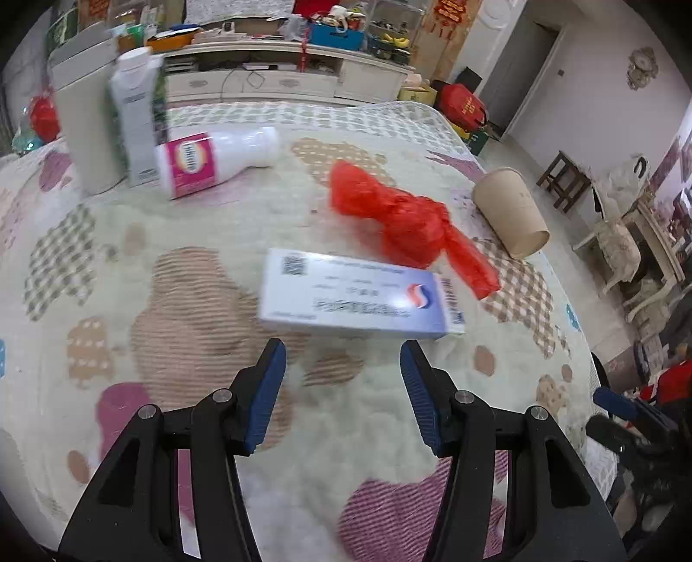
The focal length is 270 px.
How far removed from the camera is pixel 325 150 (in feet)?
0.948

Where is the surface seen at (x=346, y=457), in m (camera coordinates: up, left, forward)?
(-0.098, -0.003, 0.127)

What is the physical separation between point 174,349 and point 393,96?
1846 mm

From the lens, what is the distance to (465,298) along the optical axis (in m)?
0.214

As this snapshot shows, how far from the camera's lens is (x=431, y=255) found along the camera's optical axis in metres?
0.182

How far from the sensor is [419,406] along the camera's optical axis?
8.7 centimetres

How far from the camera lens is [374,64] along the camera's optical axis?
1.172m

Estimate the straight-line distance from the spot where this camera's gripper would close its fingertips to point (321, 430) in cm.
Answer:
4.9

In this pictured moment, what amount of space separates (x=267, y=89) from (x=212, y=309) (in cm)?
164.7

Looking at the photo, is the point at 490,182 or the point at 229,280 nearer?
the point at 229,280

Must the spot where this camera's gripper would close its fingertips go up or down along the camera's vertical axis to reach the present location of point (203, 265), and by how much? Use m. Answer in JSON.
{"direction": "up", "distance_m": 0.047}

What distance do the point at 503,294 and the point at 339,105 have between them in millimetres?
1646

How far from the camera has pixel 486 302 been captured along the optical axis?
0.216 meters

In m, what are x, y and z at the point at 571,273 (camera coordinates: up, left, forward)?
(0.069, -1.597, 1.344)

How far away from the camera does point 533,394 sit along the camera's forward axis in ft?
0.571

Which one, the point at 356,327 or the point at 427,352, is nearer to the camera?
the point at 356,327

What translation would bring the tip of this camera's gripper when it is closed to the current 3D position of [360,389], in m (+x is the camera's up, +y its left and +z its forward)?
(-0.029, -0.012, 0.020)

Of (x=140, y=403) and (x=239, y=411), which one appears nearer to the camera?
(x=239, y=411)

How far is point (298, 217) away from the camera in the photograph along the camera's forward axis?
8.45 inches

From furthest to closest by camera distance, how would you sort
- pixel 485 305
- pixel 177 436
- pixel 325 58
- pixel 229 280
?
pixel 325 58 > pixel 485 305 > pixel 229 280 > pixel 177 436

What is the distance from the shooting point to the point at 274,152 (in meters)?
0.229

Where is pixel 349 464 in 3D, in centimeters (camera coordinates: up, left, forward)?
(-10.2, -0.4, 12.5)

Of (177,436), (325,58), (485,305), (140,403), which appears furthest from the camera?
(325,58)

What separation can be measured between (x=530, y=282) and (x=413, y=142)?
27.5cm

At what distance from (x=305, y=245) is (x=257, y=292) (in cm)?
5.4

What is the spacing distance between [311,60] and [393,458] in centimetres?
180.6

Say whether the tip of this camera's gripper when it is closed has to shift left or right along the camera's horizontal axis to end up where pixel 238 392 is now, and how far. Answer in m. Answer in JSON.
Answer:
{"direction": "left", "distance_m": 0.034}
